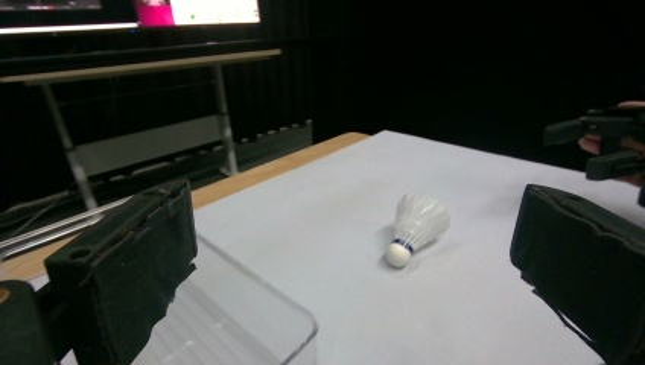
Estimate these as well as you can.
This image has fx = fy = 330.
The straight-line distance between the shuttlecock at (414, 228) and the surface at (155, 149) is one hundred seventy centimetres.
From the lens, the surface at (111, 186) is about one hundred ninety-four centimetres away.
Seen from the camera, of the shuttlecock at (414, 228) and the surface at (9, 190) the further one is the surface at (9, 190).
